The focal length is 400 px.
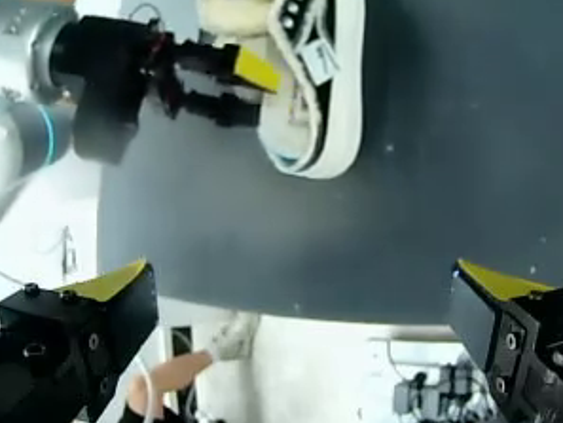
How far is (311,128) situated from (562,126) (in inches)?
7.65

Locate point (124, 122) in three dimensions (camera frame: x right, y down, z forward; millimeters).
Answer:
(-123, -65, 290)

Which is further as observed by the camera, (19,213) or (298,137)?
(19,213)

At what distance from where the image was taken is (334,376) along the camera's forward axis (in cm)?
126.6

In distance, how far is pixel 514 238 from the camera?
24.7 cm

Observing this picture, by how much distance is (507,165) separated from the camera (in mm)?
252

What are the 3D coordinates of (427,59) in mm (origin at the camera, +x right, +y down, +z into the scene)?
(121, -122, 299)

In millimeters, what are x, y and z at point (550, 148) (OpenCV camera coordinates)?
(183, -34, 228)

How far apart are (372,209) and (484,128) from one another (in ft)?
0.380

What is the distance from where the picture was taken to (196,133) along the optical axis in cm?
54.9

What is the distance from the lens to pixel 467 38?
272mm

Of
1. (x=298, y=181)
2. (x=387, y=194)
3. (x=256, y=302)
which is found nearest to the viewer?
(x=387, y=194)

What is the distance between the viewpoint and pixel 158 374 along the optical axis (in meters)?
1.382

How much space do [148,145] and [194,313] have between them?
3.554ft

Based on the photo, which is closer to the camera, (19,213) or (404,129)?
(404,129)

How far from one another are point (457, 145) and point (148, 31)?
25.6cm

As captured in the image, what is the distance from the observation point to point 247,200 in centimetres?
45.7

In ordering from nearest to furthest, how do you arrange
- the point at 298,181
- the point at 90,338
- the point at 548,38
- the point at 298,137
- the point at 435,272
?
the point at 90,338 → the point at 548,38 → the point at 435,272 → the point at 298,137 → the point at 298,181

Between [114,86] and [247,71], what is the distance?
0.343ft

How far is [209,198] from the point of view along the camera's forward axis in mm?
512

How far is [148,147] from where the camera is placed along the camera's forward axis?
662 millimetres

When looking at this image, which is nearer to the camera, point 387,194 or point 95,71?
point 95,71

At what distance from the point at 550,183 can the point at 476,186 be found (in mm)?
57
